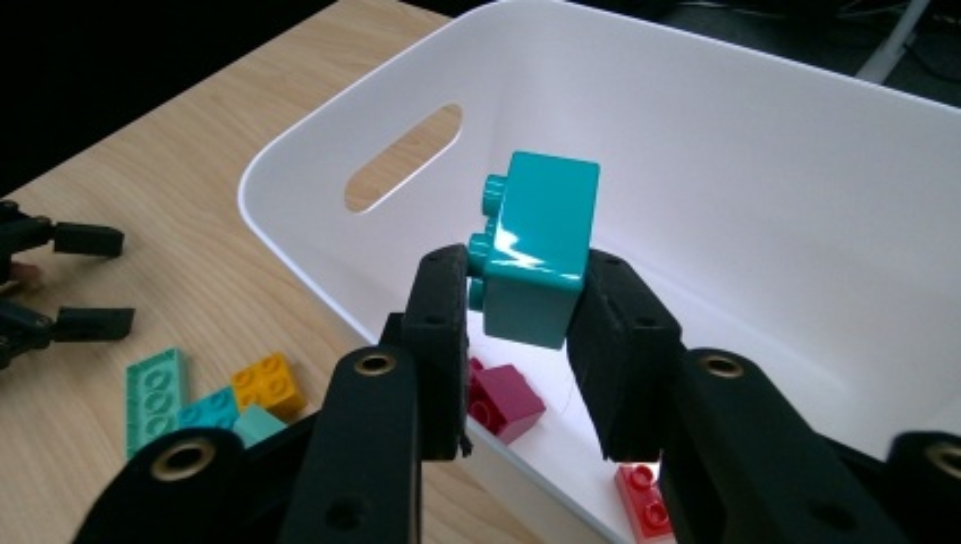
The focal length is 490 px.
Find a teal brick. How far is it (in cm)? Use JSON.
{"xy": [538, 245], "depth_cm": 9.6}
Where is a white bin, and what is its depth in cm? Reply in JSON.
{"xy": [701, 137], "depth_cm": 23.2}
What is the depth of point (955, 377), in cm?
19.6
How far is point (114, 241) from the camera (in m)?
0.369
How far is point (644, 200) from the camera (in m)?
0.280
